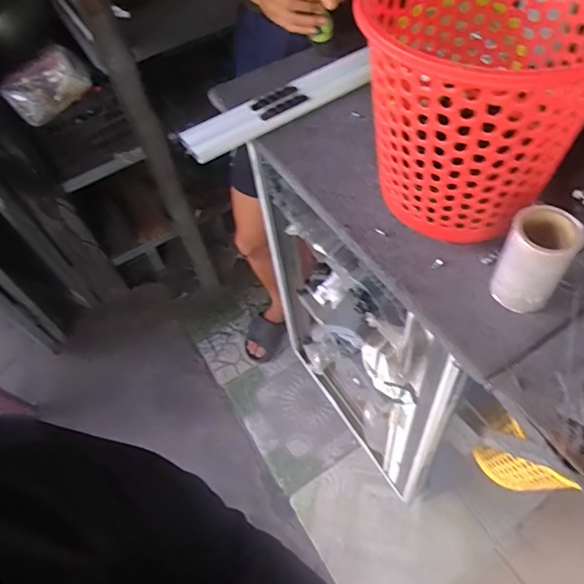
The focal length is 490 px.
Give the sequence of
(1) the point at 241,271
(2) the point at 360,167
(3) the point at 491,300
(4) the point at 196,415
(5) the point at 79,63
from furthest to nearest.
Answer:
1. (1) the point at 241,271
2. (4) the point at 196,415
3. (5) the point at 79,63
4. (2) the point at 360,167
5. (3) the point at 491,300

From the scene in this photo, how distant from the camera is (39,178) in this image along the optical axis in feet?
3.853

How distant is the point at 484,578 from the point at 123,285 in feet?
4.403

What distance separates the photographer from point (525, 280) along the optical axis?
1.565 feet

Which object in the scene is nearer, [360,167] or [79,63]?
[360,167]

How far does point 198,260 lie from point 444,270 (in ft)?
3.931

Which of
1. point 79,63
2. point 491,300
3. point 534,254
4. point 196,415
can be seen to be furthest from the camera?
point 196,415

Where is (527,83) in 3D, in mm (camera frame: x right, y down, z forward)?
(179, -158, 358)

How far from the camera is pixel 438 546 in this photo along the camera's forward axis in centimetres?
129.7

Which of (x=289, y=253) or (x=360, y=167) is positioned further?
(x=289, y=253)

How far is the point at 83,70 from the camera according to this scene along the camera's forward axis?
101.7 centimetres

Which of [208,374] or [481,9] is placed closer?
[481,9]

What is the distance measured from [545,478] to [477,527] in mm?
707

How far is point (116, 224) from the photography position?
1454 millimetres

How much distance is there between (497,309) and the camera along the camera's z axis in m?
0.518

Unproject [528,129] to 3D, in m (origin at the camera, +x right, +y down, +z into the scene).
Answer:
(0.203, -0.140, 0.407)

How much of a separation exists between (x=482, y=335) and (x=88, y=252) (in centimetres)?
119.5

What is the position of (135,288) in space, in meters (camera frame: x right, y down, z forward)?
(-0.518, -0.014, 1.681)

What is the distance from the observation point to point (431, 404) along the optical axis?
2.397 feet

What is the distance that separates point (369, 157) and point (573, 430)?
42.1cm

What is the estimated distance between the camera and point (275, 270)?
4.196 ft

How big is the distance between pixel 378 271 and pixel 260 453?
3.178 ft

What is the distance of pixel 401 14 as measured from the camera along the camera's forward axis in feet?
1.690
